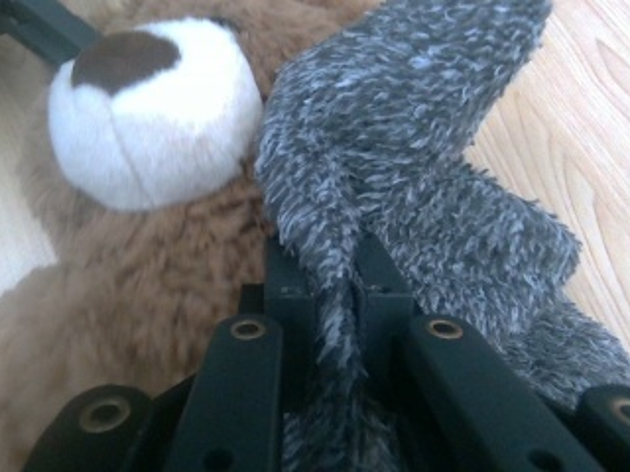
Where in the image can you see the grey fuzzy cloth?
(414, 126)

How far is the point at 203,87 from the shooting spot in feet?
0.423

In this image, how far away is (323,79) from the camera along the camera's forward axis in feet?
0.333

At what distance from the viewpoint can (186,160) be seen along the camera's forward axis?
0.112m

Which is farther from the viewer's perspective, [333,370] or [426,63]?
[426,63]

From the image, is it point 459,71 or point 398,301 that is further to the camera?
point 459,71

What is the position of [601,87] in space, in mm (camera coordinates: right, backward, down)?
(146, -230, -76)

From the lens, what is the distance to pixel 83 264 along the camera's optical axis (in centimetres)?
10.8

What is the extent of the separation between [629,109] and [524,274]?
15.9cm

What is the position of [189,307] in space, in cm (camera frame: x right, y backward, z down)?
(-2.9, -9.8, 1.7)

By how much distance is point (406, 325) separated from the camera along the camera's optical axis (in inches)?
3.06

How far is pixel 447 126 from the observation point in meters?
0.113

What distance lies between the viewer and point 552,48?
0.236 m

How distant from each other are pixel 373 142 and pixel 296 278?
0.042 metres

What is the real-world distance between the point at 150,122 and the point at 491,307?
111mm

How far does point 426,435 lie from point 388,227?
2.28 inches

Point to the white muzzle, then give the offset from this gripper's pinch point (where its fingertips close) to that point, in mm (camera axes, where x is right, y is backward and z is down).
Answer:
(154, 113), offset (-48, -11, -43)

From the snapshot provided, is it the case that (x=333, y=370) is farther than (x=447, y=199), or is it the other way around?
(x=447, y=199)

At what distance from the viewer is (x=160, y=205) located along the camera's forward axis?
11.2cm
